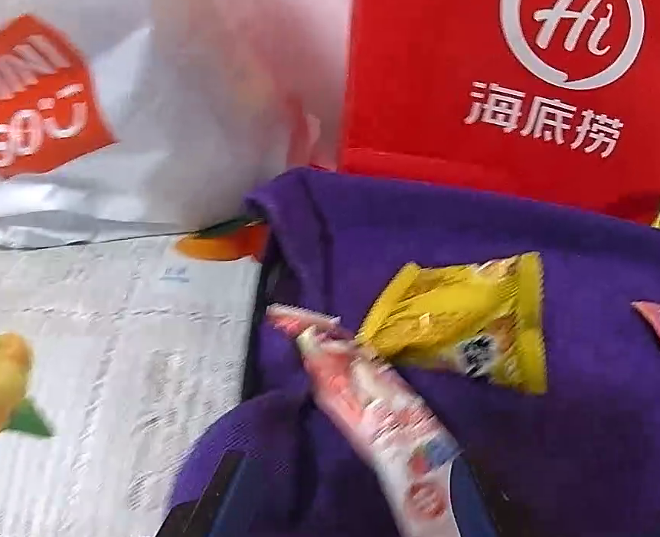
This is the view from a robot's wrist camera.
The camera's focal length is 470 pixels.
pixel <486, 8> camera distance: 20 cm
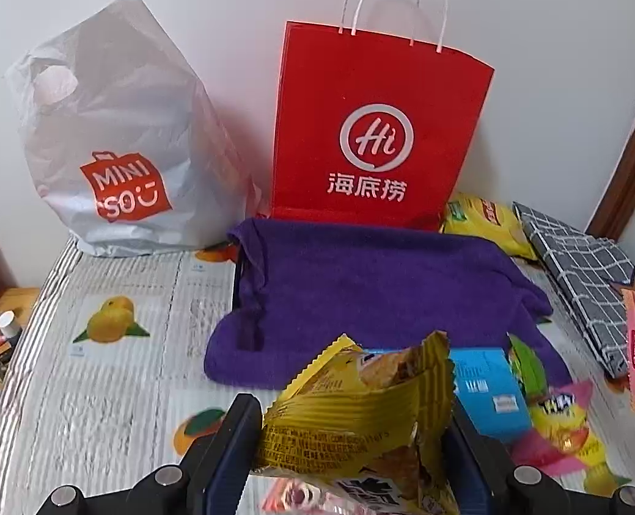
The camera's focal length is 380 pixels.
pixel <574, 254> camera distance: 55 cm
